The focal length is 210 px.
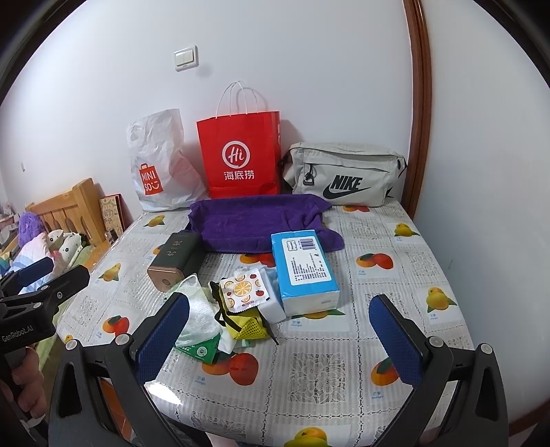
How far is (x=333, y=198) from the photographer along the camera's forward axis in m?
0.606

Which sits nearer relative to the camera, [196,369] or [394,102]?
[196,369]

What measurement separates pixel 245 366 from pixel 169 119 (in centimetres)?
62.9

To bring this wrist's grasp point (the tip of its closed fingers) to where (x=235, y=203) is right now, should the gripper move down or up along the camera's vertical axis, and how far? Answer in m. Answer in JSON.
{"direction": "up", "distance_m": 0.126}

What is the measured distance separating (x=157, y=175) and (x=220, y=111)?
0.987ft

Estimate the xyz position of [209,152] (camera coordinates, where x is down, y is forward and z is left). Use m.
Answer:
(-0.250, 0.588, 0.214)

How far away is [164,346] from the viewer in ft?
0.243

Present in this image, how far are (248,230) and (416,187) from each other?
0.634 metres

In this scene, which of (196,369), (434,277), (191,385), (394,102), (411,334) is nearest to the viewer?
(411,334)

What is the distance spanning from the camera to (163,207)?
0.634m

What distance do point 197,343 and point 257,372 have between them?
4.11 inches

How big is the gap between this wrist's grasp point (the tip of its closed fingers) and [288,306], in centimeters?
19.7

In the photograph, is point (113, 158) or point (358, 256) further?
point (113, 158)

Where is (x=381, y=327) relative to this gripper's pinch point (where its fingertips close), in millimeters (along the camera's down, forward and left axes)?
(9, -41, -49)

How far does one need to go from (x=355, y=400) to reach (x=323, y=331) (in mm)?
125

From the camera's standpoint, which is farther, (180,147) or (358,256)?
(180,147)

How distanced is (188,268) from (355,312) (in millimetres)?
313

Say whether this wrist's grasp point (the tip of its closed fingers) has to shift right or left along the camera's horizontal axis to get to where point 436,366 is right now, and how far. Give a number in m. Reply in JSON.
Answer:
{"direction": "right", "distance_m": 0.053}

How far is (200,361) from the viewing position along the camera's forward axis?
261 mm

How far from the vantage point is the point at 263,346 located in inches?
11.33

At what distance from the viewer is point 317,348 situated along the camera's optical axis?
27.9 centimetres

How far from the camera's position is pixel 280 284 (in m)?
0.318

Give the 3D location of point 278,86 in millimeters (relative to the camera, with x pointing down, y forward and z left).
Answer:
(-477, 565, 2)

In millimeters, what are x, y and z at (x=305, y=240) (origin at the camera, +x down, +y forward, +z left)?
(12, 398, -49)

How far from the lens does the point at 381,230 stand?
0.512 metres

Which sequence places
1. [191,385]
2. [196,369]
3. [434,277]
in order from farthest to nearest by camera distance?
[434,277]
[196,369]
[191,385]

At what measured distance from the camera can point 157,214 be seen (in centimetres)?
63.6
